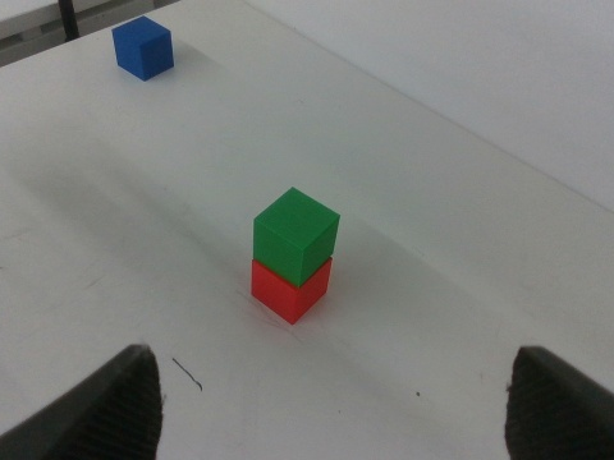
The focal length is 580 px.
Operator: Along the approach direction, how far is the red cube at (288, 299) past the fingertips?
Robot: approx. 338 mm
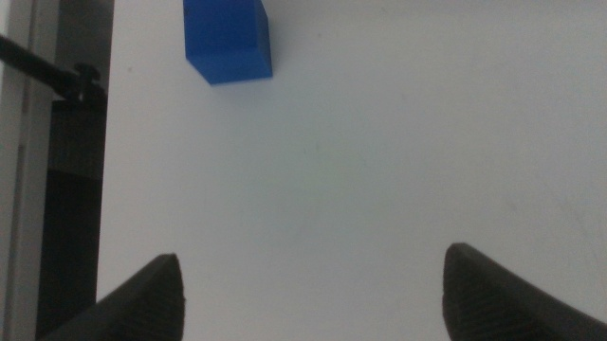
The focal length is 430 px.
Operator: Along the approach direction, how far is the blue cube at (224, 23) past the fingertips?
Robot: approx. 212 mm
